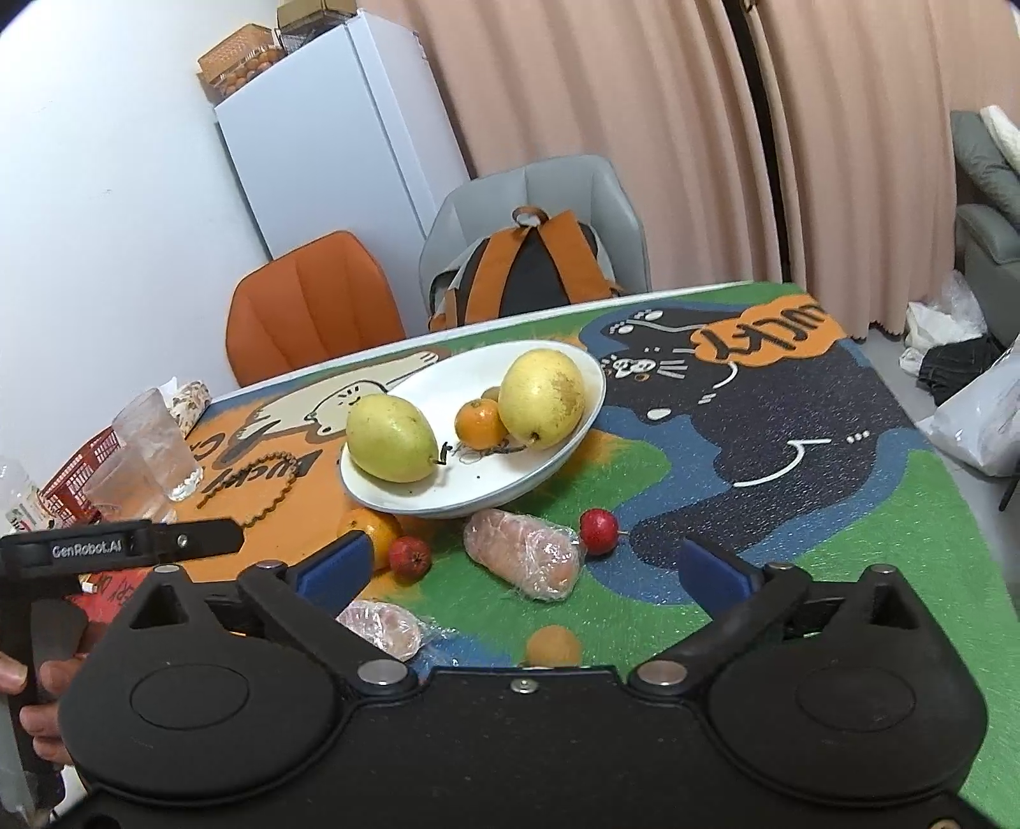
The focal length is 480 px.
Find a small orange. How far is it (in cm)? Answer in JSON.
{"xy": [479, 427], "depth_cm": 34.3}
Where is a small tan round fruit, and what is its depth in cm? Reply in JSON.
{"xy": [550, 646], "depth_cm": 19.5}
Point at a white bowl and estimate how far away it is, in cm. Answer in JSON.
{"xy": [433, 384], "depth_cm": 42.4}
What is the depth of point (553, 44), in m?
1.162
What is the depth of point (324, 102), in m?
0.944
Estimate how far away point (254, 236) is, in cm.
118.3
